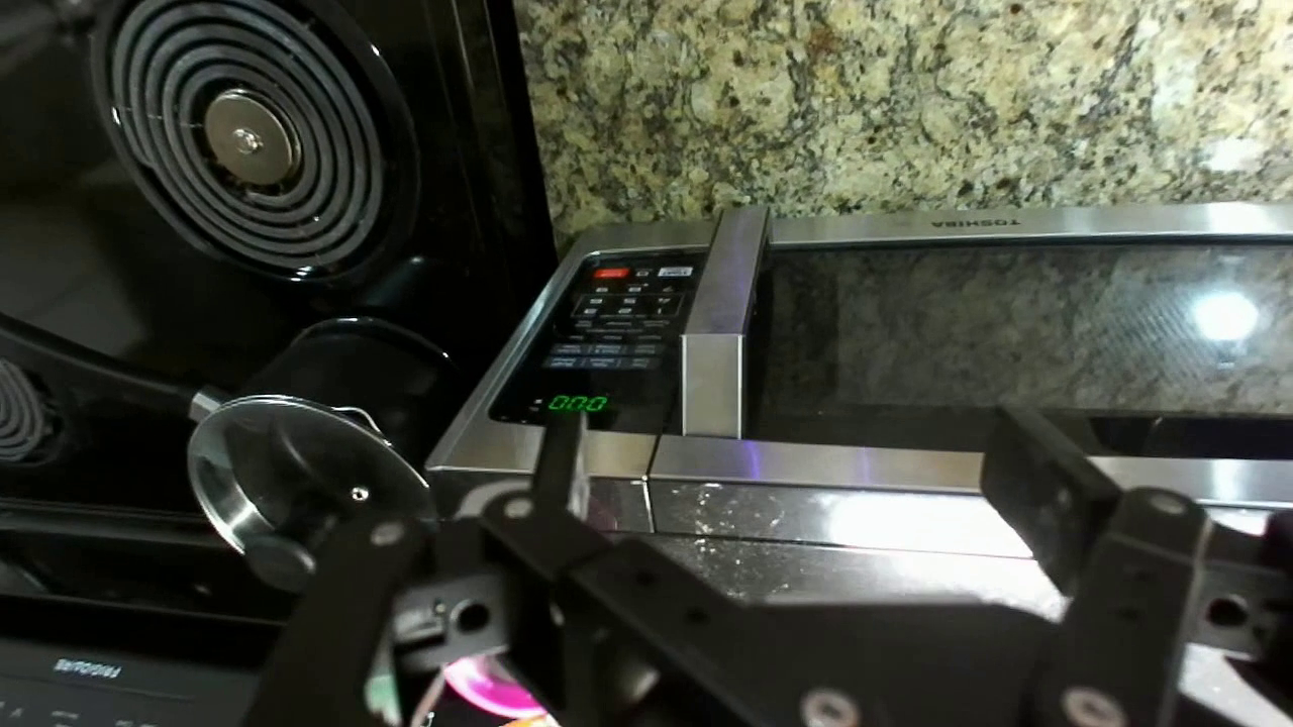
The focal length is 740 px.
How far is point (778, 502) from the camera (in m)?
0.278
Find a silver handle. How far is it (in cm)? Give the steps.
Position in the image: (724, 291)
Opposite edges: (689, 316), (746, 323)
Apparent span = √((746 − 689)² + (323 − 316)²) = 57 px
Physical span ≈ 2.5 cm
Depth = focal length × physical span ÷ apparent span = 740 × 2.5 ÷ 57 = 32.5 cm
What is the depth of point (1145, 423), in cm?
30.2
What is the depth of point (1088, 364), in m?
0.337
